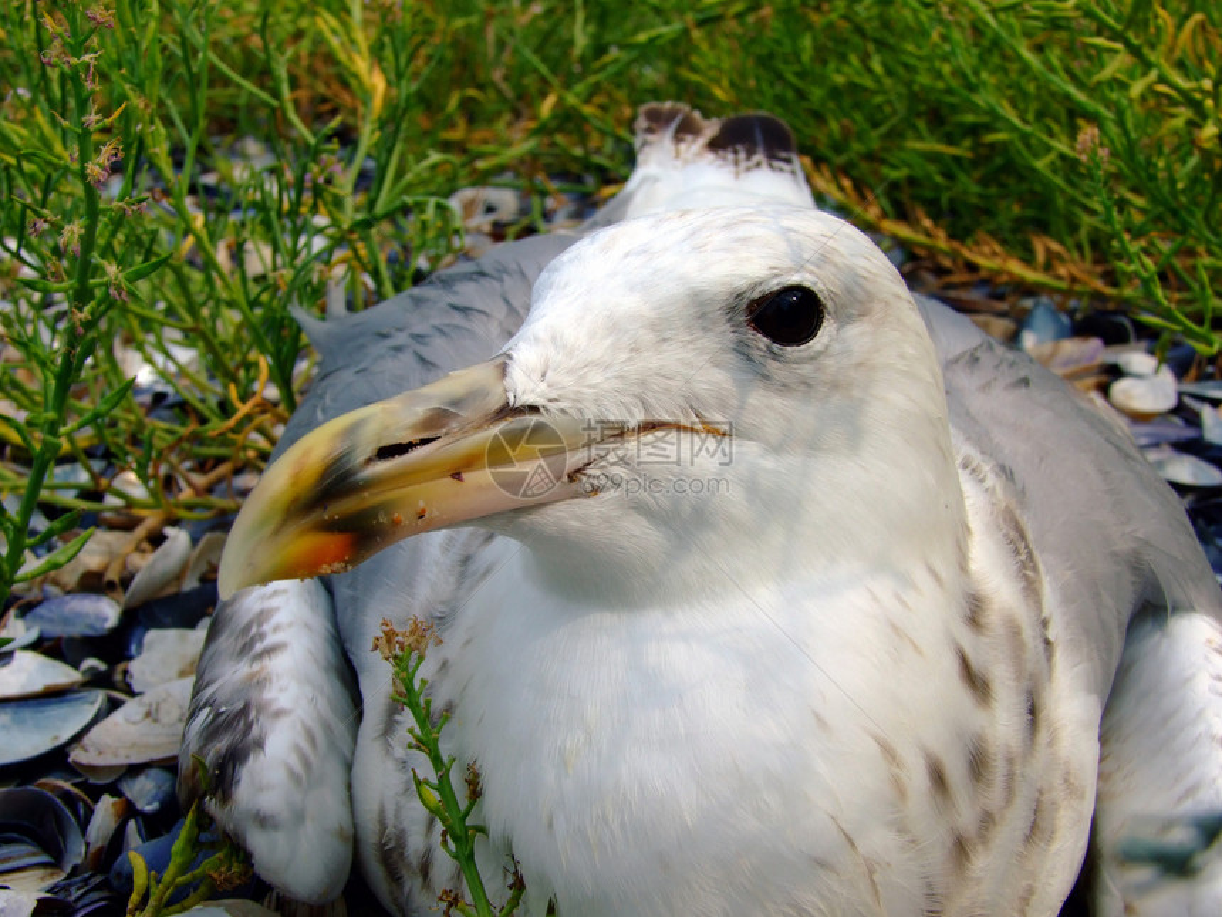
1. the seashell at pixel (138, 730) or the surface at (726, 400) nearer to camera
the surface at (726, 400)
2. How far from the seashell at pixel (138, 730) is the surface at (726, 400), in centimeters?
about 27.1 cm
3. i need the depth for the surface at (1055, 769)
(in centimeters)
about 46.4 cm
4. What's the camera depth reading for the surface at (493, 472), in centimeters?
about 40.4 cm
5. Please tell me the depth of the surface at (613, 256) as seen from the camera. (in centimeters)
about 42.3 cm
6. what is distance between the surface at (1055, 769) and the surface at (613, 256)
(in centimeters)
about 18.5 cm
